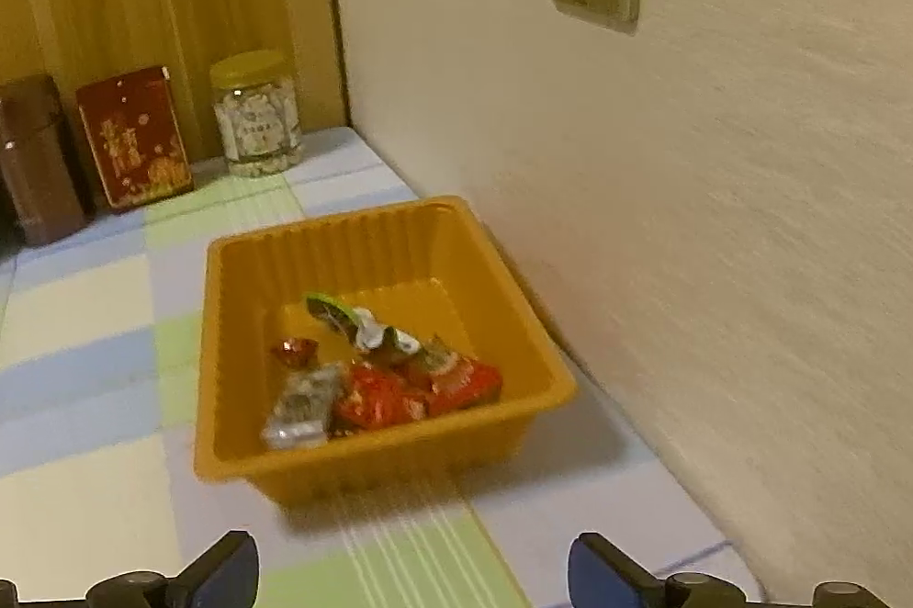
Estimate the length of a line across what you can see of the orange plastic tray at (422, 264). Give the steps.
Physical span ~ 21.2 cm
Opposite edges: (199, 382), (534, 313)
Span in the image = sqrt((534 - 199)**2 + (382 - 313)**2) = 342 px
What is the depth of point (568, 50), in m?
0.37
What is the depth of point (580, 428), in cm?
43.6
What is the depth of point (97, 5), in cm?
67.6
